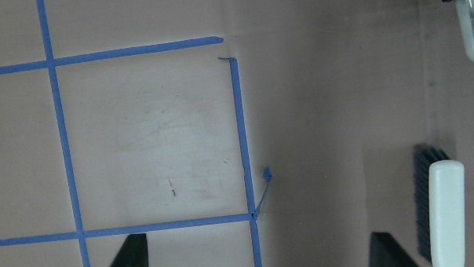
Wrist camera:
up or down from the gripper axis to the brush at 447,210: down
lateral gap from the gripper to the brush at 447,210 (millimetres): right by 234
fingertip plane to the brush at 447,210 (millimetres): 254
